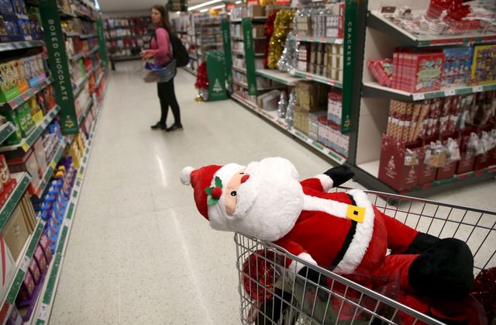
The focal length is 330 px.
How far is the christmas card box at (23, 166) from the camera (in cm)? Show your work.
Opposite edges: (26, 155), (36, 189)
Actual size ≈ 22.4 cm
Size in the image = √((36 − 26)² + (189 − 155)²) = 35 px
Distance = focal length × actual size / size in the image = 330 × 22.4 / 35 = 211.2 cm
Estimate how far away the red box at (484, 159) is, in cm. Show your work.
Opposite edges: (473, 169), (495, 147)
Actual size ≈ 25.9 cm
Size in the image = √((495 − 473)² + (169 − 147)²) = 31 px
Distance = focal length × actual size / size in the image = 330 × 25.9 / 31 = 275.7 cm
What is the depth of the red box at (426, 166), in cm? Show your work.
Opposite edges: (428, 144), (427, 184)
Actual size ≈ 30.3 cm
Size in the image = √((428 − 427)² + (184 − 144)²) = 40 px
Distance = focal length × actual size / size in the image = 330 × 30.3 / 40 = 250.0 cm
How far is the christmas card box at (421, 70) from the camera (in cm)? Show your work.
Opposite edges: (401, 72), (442, 72)
Actual size ≈ 29.0 cm
Size in the image = 442 − 401 = 41 px
Distance = focal length × actual size / size in the image = 330 × 29.0 / 41 = 233.4 cm
